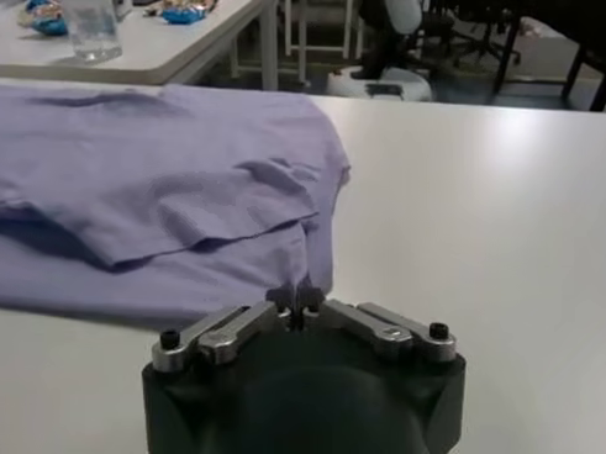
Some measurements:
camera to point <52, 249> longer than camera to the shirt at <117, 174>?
no

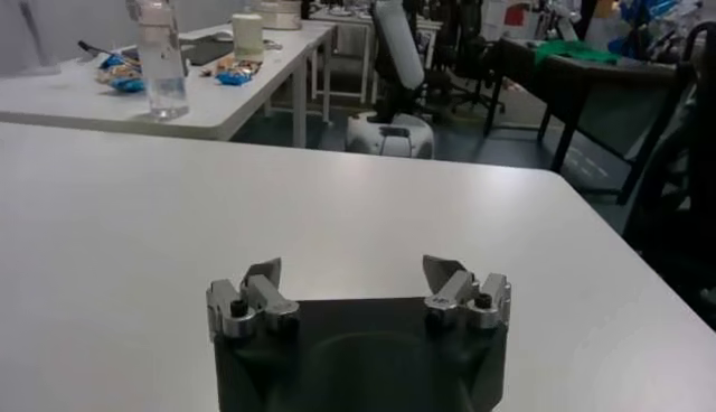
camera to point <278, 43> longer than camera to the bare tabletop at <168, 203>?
yes

